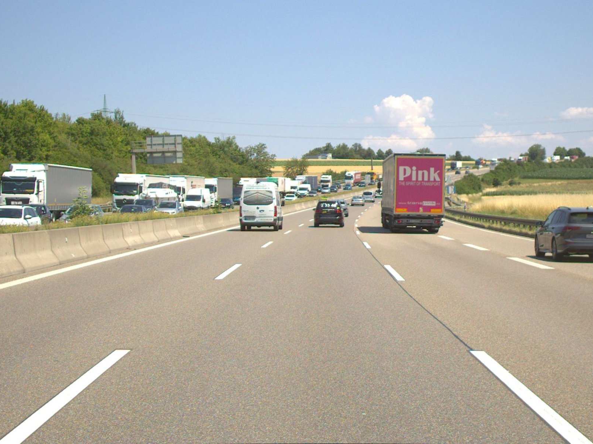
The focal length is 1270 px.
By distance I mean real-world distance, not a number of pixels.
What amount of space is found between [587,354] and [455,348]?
1343 millimetres

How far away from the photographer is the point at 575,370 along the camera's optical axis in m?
11.6

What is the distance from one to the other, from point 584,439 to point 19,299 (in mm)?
12268

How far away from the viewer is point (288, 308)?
18010mm

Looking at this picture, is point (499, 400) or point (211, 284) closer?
point (499, 400)

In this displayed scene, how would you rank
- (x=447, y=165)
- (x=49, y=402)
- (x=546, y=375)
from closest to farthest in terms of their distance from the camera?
1. (x=49, y=402)
2. (x=546, y=375)
3. (x=447, y=165)

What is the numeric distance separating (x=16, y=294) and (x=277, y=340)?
7624mm

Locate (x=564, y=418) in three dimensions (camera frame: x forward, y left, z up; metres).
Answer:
(9.03, -1.91, -1.39)

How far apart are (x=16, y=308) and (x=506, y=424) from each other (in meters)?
10.5

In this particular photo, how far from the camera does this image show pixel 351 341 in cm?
1386

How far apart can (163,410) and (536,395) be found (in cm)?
298

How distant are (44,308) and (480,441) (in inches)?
428

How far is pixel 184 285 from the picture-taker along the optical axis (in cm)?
2253

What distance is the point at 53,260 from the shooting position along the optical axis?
28.2 meters

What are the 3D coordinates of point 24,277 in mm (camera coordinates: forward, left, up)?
(24005, 5116, -1042)

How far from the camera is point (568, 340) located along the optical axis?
14140 millimetres

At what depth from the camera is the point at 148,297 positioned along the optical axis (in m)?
19.4

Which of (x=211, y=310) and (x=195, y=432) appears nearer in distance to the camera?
(x=195, y=432)

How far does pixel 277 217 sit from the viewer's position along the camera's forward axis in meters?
63.8

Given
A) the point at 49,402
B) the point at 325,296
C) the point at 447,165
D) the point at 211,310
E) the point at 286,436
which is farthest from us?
the point at 447,165

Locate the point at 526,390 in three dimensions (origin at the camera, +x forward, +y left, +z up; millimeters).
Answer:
(10288, -1864, -1362)

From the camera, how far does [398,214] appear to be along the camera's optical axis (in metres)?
72.4

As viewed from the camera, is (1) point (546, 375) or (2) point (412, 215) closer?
(1) point (546, 375)
